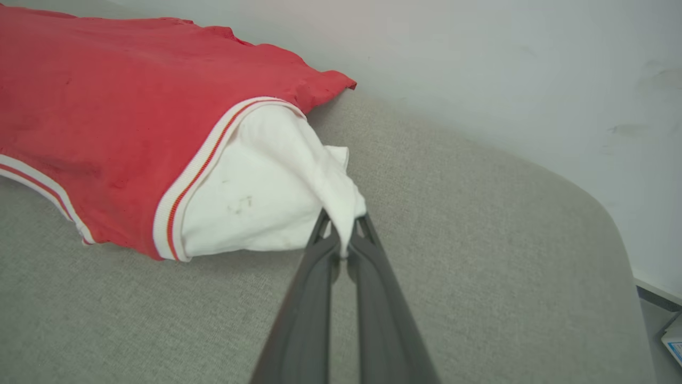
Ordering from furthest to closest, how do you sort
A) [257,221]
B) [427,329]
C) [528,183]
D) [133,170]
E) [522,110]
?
[522,110] → [528,183] → [427,329] → [133,170] → [257,221]

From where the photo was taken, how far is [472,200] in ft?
0.91

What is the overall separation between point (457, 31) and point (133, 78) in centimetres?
42.9

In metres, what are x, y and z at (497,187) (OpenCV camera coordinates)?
(0.183, -0.002, 0.299)

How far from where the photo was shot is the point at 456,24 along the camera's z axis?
39.3 centimetres

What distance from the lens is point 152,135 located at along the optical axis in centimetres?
17.0

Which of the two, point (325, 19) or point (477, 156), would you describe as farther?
point (325, 19)

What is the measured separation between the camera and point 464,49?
0.41m

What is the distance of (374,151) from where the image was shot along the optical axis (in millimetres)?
295

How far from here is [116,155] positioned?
0.17 metres

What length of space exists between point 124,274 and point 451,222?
27.8cm

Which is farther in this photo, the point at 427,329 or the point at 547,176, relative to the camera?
the point at 547,176

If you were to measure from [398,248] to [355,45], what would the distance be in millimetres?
408

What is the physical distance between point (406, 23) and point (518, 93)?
217 millimetres

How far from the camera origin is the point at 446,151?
32.2cm

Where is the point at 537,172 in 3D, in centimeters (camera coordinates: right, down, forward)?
(26.5, -2.3, 34.2)

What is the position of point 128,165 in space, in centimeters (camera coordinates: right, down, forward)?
(-13.9, -1.6, 16.8)

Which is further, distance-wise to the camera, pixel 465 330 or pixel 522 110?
pixel 522 110

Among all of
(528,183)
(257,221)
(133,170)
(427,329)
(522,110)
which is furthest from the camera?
(522,110)

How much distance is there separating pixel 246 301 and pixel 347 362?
0.08 meters

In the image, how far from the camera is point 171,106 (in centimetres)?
17.5

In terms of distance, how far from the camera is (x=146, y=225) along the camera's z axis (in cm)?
15.1

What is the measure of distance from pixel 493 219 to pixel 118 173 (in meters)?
0.33
